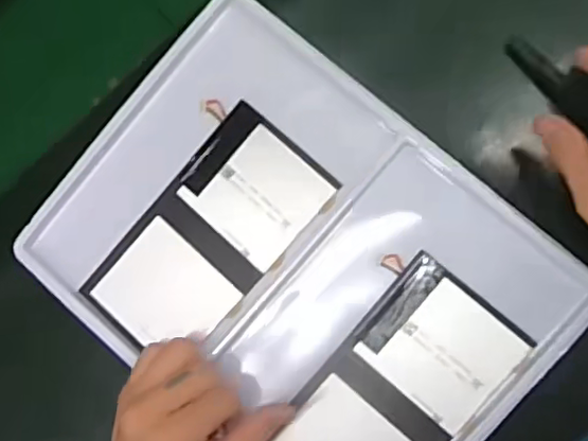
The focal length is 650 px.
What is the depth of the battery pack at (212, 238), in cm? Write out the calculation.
Opposite edges: (291, 140), (126, 334)
True size: about 17.3 cm
Size in the image = sqrt((291 - 126)^2 + (334 - 140)^2) = 255 px
Depth = focal length * true size / size in the image = 650 * 17.3 / 255 = 44.1 cm
